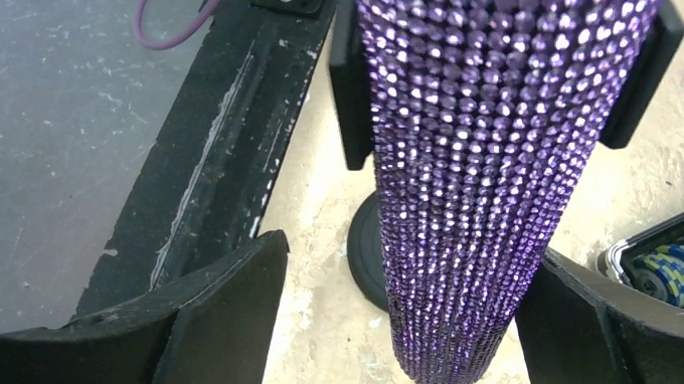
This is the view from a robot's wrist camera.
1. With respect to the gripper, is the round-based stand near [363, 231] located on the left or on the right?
left
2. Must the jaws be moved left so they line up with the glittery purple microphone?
no
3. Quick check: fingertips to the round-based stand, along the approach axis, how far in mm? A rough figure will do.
121
